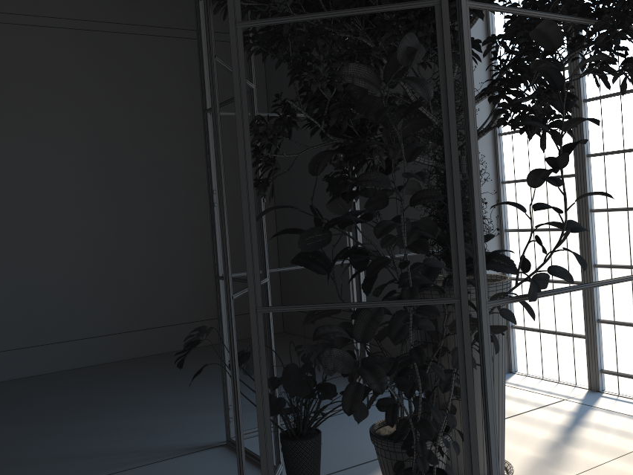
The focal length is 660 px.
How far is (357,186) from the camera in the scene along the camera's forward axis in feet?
10.4

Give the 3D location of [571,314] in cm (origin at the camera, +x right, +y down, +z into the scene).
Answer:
(204, 61, 528)

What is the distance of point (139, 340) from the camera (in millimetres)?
7663

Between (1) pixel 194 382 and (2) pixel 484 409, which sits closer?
(2) pixel 484 409

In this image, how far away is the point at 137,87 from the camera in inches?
302

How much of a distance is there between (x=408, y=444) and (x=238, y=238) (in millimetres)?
5608

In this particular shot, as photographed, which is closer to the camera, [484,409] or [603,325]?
[484,409]

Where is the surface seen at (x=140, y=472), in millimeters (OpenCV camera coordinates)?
(-1087, 1451, 4094)

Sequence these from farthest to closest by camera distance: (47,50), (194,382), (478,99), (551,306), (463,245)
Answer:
(47,50), (194,382), (551,306), (478,99), (463,245)

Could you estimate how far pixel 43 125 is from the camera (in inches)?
280

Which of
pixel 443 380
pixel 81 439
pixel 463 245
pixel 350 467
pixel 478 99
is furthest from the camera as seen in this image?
pixel 81 439

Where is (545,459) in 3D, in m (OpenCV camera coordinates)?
(1.33, 1.29, 3.87)

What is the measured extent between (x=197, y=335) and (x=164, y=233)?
14.9 feet

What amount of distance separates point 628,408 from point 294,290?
4.47m

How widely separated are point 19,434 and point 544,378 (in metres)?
4.22

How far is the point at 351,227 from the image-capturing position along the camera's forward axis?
3.68 metres

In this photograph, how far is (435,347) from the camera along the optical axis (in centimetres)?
346

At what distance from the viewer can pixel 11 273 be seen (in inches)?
274

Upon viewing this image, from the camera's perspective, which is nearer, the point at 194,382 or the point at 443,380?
the point at 443,380

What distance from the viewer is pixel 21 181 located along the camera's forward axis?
23.0 feet

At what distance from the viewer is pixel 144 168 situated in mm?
7707

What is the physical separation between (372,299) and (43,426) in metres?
3.35

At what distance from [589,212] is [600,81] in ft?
3.23
